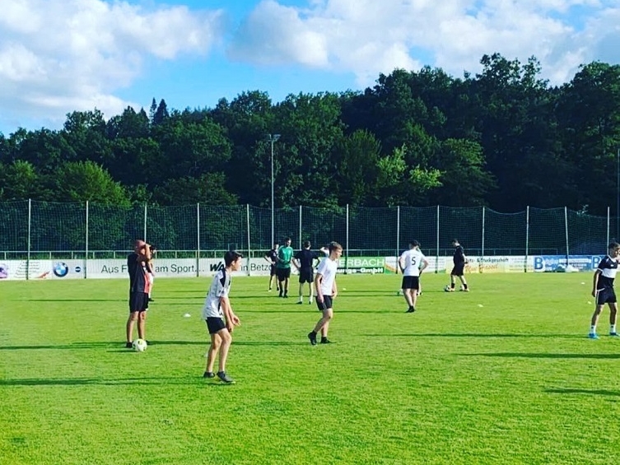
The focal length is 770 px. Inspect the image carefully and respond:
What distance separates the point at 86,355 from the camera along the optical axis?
12.7m

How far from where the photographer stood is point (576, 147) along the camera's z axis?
79000mm

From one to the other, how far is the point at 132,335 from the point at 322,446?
796 cm

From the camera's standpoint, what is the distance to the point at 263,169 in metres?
76.0

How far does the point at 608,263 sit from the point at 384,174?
61.8 metres

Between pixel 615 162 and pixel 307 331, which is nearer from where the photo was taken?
pixel 307 331

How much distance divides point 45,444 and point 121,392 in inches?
93.5

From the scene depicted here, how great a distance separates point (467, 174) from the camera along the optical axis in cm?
7519

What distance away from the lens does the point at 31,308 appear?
2164 cm

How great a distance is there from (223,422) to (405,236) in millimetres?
40141

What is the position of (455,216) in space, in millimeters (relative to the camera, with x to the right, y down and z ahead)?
(9333, -1002, 49250)

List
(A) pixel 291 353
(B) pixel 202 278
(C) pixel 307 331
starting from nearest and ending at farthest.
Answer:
(A) pixel 291 353 < (C) pixel 307 331 < (B) pixel 202 278

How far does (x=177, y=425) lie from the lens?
802cm

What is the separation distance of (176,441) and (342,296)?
1866 centimetres

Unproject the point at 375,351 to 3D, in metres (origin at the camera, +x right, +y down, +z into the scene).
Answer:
(1.11, 2.02, 12.99)

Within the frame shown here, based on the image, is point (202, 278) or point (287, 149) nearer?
point (202, 278)

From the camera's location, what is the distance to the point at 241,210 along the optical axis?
45500 mm

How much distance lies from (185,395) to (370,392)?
229cm

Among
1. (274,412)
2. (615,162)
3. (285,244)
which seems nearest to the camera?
(274,412)

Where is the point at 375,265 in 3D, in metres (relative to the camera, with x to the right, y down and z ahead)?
(3.82, 1.91, 44.59)

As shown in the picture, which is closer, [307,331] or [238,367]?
[238,367]

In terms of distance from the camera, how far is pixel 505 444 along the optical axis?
728cm

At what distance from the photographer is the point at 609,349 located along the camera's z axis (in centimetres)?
1338
